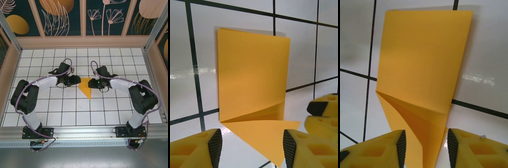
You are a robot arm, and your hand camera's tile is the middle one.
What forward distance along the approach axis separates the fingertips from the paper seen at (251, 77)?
7.9 centimeters.
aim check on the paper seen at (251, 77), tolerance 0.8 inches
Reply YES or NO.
YES.
